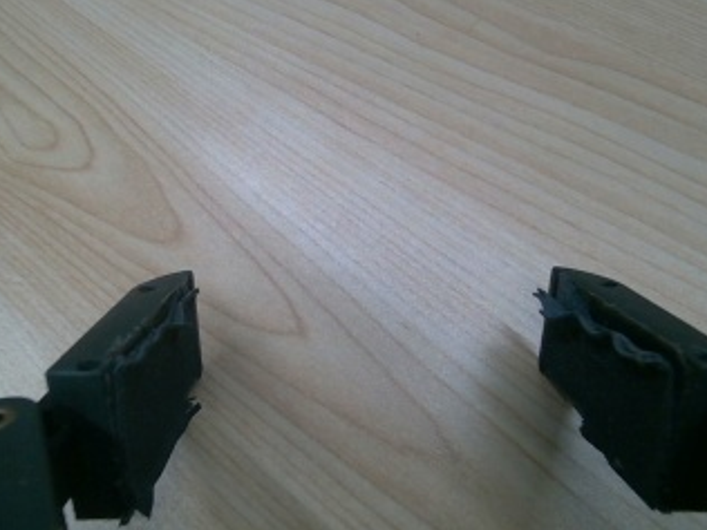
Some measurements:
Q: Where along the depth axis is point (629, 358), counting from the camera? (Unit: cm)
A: 6.7
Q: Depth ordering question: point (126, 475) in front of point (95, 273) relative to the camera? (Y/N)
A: Y.
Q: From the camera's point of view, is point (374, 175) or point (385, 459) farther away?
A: point (374, 175)
